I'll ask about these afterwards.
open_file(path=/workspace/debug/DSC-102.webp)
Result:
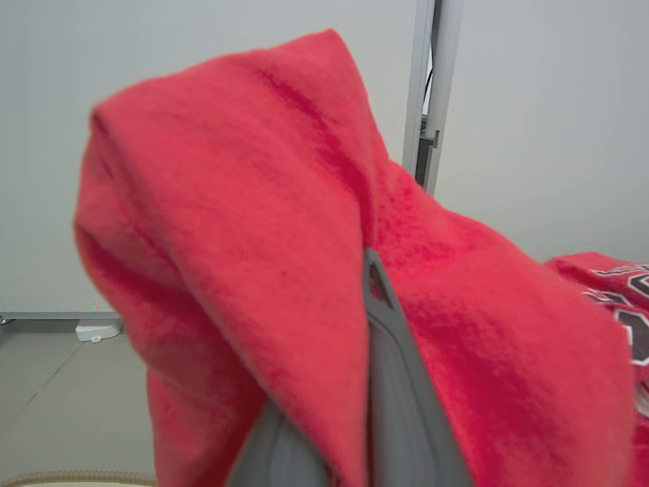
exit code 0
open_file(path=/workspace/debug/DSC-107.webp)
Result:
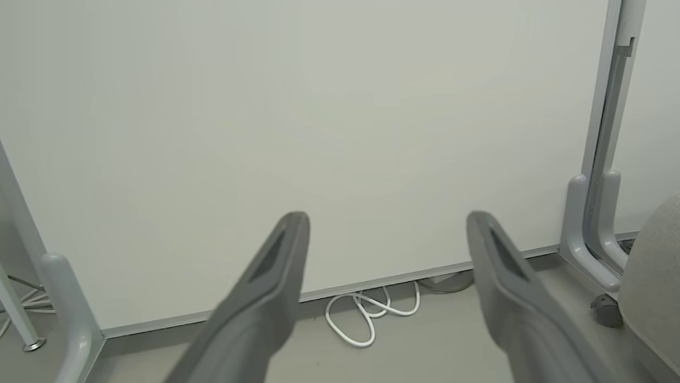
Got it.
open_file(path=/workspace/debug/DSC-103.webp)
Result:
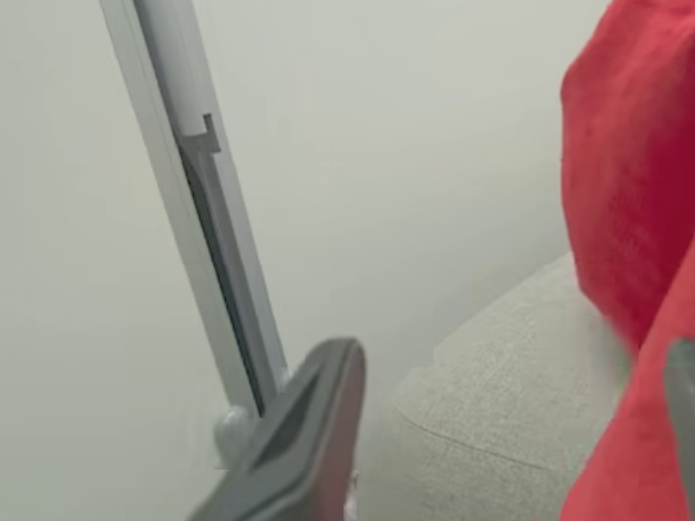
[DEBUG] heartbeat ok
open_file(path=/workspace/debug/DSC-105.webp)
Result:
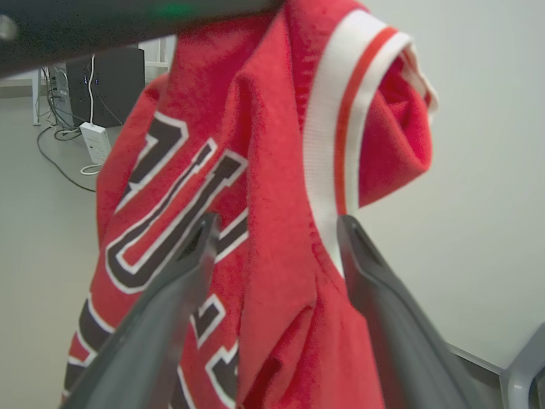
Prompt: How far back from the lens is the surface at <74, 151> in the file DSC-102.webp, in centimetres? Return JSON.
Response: {"result_cm": 64.7}

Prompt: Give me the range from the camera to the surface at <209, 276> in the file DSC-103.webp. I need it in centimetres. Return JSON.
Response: {"result_cm": 74.0}

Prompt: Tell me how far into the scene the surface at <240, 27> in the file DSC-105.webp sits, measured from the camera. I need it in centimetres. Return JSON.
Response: {"result_cm": 9.7}

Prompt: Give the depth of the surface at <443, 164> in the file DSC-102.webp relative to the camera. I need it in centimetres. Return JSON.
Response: {"result_cm": 65.2}

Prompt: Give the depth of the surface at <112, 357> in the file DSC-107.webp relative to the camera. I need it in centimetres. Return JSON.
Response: {"result_cm": 83.7}

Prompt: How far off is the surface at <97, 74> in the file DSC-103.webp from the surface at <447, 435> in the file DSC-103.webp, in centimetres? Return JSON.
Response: {"result_cm": 39.0}

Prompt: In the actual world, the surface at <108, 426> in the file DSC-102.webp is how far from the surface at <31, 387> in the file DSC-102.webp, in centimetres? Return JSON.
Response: {"result_cm": 22.7}

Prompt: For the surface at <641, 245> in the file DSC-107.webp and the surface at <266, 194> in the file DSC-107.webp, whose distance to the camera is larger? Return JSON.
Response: {"result": "surface at <266, 194> in the file DSC-107.webp"}

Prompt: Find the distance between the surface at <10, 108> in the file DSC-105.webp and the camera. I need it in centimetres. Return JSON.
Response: {"result_cm": 188.3}

